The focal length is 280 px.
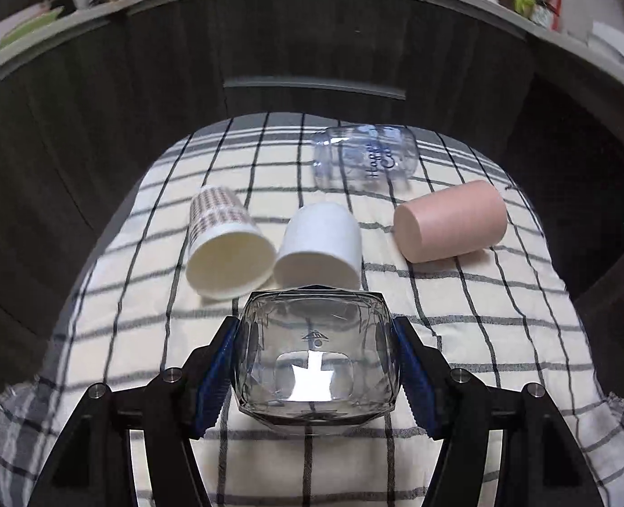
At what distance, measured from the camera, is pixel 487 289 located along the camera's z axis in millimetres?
245

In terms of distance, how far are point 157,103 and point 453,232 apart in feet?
3.436

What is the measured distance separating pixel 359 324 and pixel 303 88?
0.852 m

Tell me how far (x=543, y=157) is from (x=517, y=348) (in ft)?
2.263

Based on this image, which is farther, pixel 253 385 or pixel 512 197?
pixel 512 197

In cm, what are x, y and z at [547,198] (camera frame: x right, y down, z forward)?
(65.6, -15.1, 55.4)

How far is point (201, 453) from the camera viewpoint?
0.486ft

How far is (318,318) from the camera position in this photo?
9.7 cm

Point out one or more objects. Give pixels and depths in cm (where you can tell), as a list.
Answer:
- checked cloth (477,333): 21.6 cm
- smoky clear faceted glass cup (317,355)
- white cup (321,245): 18.9 cm
- pink cup (452,220): 22.5 cm
- clear lettered glass (364,159)
- patterned paper cup (224,247): 19.5 cm

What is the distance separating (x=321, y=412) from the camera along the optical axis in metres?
0.078

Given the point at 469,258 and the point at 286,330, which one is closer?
the point at 286,330

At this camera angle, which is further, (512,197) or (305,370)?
(512,197)

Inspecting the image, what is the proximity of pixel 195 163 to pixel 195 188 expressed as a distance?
0.200ft

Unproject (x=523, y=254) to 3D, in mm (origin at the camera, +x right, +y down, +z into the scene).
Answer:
(266, 2, 275)

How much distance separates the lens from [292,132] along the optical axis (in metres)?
0.407

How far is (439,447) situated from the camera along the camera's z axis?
0.155 meters

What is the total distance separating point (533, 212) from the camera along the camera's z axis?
0.326 m

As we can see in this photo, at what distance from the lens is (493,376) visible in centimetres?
18.9
